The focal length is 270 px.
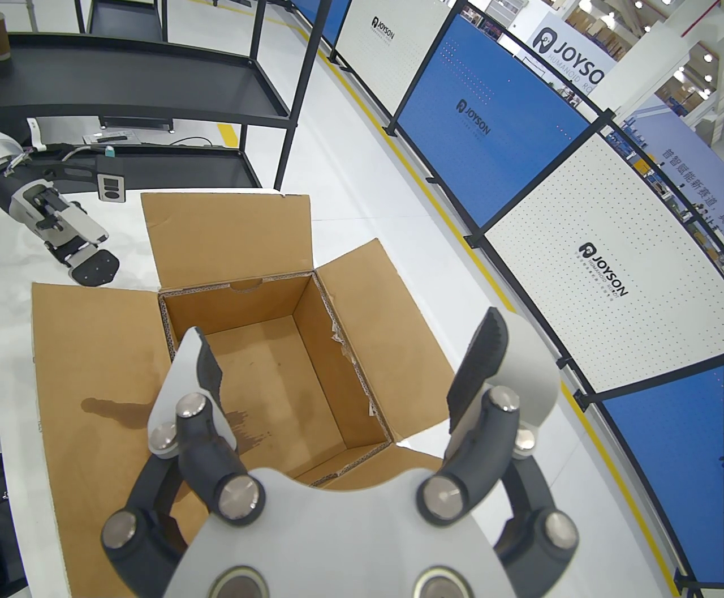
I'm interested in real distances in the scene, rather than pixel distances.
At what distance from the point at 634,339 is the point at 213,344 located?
2.273 meters

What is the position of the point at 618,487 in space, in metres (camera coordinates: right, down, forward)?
(1.740, 1.207, 1.656)

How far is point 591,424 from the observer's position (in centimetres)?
182.9

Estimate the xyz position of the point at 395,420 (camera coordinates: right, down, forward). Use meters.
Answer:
(0.056, 0.164, 0.379)

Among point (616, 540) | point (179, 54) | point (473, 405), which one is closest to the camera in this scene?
point (473, 405)

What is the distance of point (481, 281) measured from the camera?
201.5cm

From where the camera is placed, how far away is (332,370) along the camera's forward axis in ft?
1.544

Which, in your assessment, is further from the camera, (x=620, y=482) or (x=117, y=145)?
(x=620, y=482)

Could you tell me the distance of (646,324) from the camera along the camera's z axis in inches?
60.01

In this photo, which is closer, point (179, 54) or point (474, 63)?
point (179, 54)

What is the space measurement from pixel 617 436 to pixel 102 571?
2.751 metres

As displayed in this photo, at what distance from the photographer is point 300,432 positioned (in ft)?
1.542

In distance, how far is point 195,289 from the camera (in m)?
0.375

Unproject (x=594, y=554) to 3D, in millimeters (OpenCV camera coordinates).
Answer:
(1328, 1377, 1360)

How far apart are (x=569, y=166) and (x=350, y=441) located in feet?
6.759

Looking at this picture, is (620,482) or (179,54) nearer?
(179,54)

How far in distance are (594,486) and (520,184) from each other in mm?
1970

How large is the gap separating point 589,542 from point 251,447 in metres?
2.061

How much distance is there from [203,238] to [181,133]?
168.5cm

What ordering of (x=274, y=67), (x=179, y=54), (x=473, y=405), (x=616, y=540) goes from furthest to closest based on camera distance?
1. (x=274, y=67)
2. (x=616, y=540)
3. (x=179, y=54)
4. (x=473, y=405)

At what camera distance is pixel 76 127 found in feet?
4.135

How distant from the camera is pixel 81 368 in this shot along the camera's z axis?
0.804ft

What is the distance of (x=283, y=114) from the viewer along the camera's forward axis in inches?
29.67
